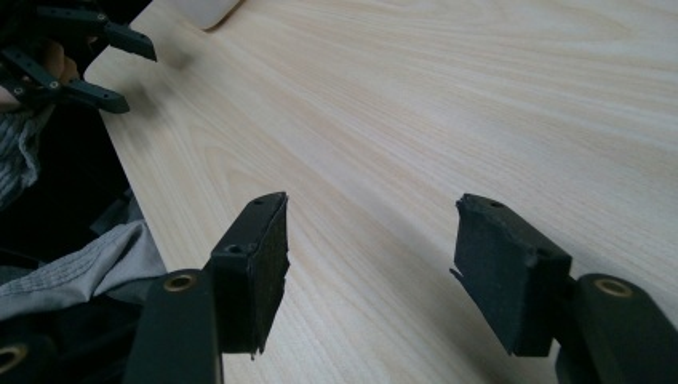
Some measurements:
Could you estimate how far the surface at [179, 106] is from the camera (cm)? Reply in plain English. Looks like 31.4 centimeters.
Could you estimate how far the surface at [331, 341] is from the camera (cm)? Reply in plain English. Maybe 14.7 centimeters.
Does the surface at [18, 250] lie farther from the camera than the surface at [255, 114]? Yes
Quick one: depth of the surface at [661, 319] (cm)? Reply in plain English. The depth is 5.7 centimeters.
